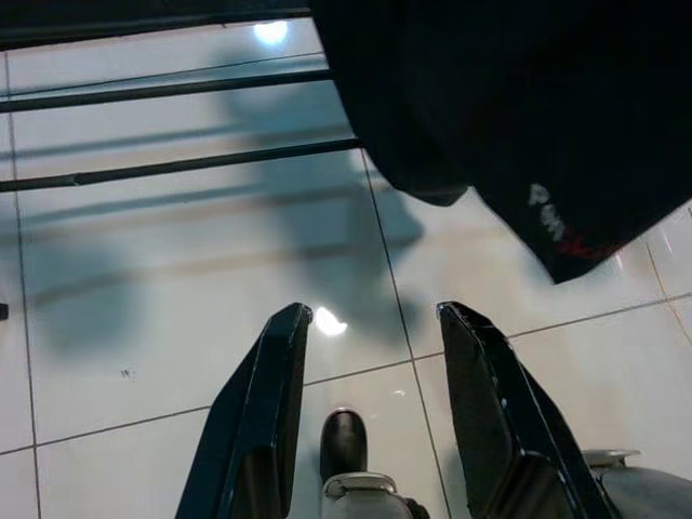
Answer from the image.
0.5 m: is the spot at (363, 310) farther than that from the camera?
yep
